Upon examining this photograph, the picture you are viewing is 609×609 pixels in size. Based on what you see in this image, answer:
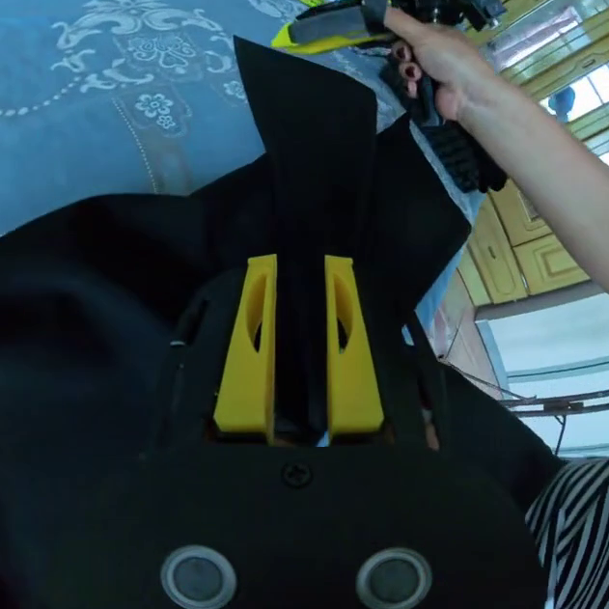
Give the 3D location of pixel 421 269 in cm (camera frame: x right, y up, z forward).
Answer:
(17.6, 4.9, 38.6)

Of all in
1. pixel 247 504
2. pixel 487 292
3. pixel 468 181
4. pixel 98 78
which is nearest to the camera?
pixel 247 504

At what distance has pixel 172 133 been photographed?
0.732 feet

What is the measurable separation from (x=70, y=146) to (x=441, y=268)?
20.43 inches

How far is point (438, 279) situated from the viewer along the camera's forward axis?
1.345ft

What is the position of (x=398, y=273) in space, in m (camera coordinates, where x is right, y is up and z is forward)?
(0.128, 0.040, 0.356)

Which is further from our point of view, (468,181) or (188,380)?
(468,181)

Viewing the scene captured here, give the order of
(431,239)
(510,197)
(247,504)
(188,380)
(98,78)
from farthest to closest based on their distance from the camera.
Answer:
(510,197) → (431,239) → (98,78) → (188,380) → (247,504)

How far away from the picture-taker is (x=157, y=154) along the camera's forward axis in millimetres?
213

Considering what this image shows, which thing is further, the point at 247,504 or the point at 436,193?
the point at 436,193

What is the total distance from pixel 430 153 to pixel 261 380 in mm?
689

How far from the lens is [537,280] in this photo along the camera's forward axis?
1.457 metres

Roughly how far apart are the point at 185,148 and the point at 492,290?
2113mm

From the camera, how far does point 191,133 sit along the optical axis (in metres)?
0.235

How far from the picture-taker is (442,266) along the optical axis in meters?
0.420

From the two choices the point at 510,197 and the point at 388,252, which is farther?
the point at 510,197

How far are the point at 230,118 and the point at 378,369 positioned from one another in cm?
32.0

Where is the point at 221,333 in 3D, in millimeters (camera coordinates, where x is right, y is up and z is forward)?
(-27, -10, 86)

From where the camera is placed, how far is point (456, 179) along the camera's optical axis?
580 mm

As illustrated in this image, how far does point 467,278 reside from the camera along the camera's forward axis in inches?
70.21

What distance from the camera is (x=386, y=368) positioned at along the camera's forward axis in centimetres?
7.8

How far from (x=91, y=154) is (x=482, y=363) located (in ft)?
8.222

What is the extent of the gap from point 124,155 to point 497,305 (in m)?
2.285
